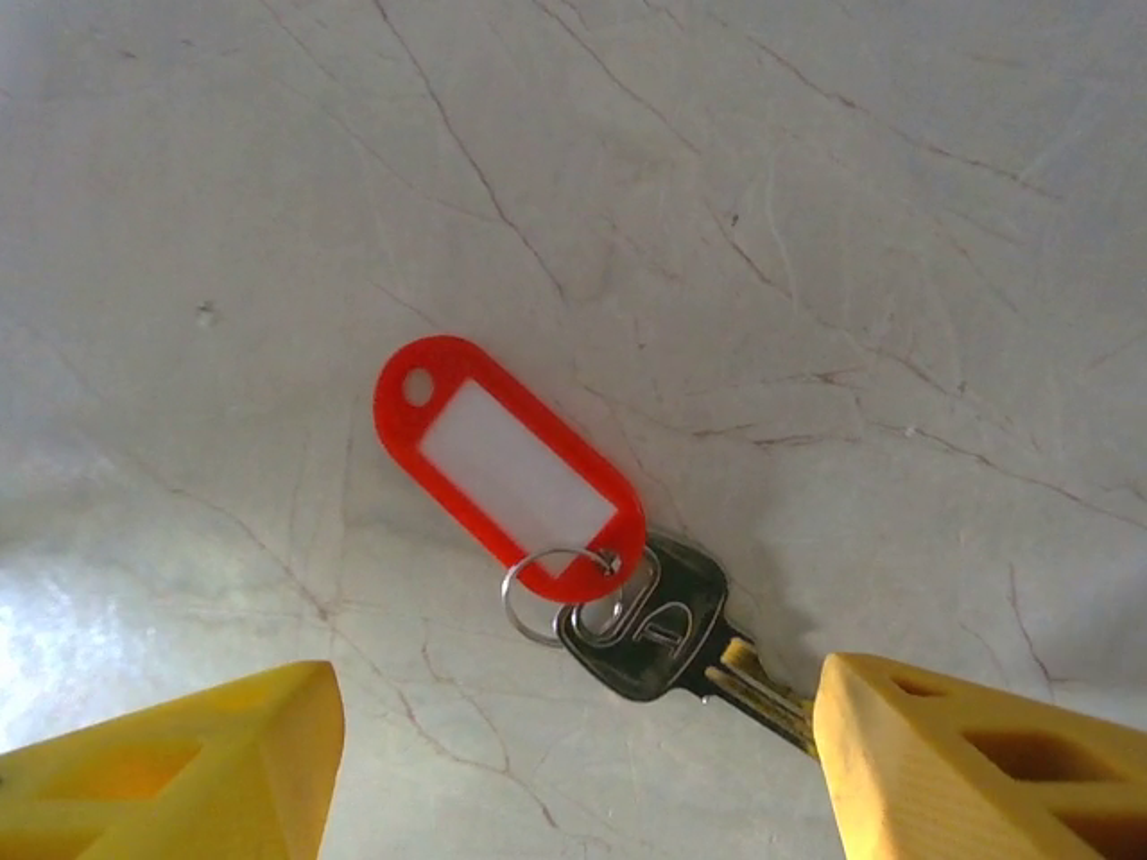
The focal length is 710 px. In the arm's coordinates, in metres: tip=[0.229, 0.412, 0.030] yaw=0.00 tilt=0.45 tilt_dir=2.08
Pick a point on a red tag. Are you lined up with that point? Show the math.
Red tag: at (511, 470)
Spot straight below the gripper: (597, 657)
Offset right in the image ≈ -0.013 m
Offset up in the image ≈ 0.028 m
Image right, in the arm's axes = (cos(yaw), sin(yaw)) = (cos(0.00), sin(0.00)) = (1.000, 0.000)
Image up, in the arm's axes = (-sin(yaw), cos(yaw)) = (0.000, 1.000)
Move = offset right * image right + offset up * image up = -0.013 * (1.000, 0.000) + 0.028 * (0.000, 1.000) = (-0.013, 0.028) m
Target = tip + move = (0.229, 0.412) + (-0.013, 0.028) = (0.216, 0.440) m
Distance to move = sqrt((-0.013)^2 + 0.028^2) = 0.031 m
Lined up (within 0.02 m)? 0.031 >= 0.02, so no
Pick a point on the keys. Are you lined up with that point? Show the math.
Keys: at (631, 631)
Spot straight below the gripper: (597, 657)
Offset right in the image ≈ 0.005 m
Offset up in the image ≈ 0.004 m
Image right, in the arm's axes = (cos(yaw), sin(yaw)) = (cos(0.00), sin(0.00)) = (1.000, 0.000)
Image up, in the arm's axes = (-sin(yaw), cos(yaw)) = (0.000, 1.000)
Move = offset right * image right + offset up * image up = 0.005 * (1.000, 0.000) + 0.004 * (0.000, 1.000) = (0.005, 0.004) m
Target = tip + move = (0.229, 0.412) + (0.005, 0.004) = (0.234, 0.416) m
Distance to move = sqrt(0.005^2 + 0.004^2) = 0.006 m
Lined up (within 0.02 m)? 0.006 < 0.02, so yes
